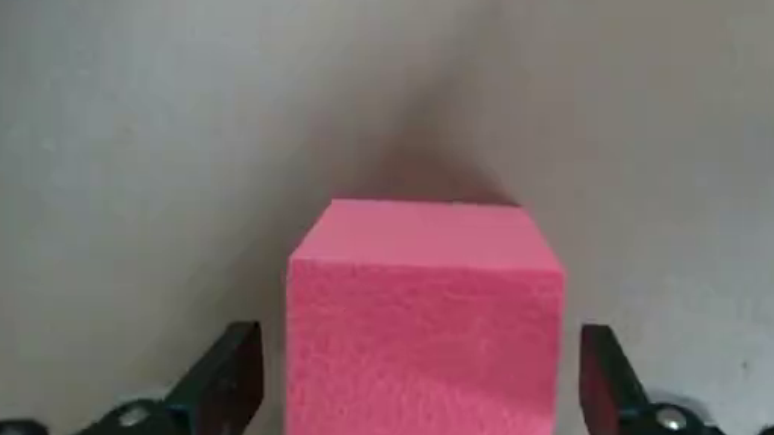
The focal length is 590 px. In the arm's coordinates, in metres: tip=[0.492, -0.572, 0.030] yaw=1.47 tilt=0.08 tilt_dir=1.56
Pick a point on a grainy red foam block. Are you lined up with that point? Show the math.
Grainy red foam block: pixel (424, 350)
Spot straight below the gripper: (424, 336)
Error right in the image ≈ 0.000 m
Error up in the image ≈ 0.015 m, ignoring height (the point only appears below the landing spot because of the viewpoint)
Image right, in the arm's axes = (cos(yaw), sin(yaw)) = (cos(1.47), sin(1.47)) = (0.101, 0.995)
Image up, in the arm's axes = (-sin(yaw), cos(yaw)) = (-0.995, 0.101)
Move = error right × image right + error up × image up = 0.000 × (0.101, 0.995) + 0.015 × (-0.995, 0.101) = (-0.015, 0.002) m
Goal = tip + move = (0.492, -0.572) + (-0.015, 0.002) = (0.477, -0.570) m
Length of the move = √((-0.015)² + 0.002²) = 0.015 m
Lined up (within 0.02 m)? 0.015 < 0.02, so yes
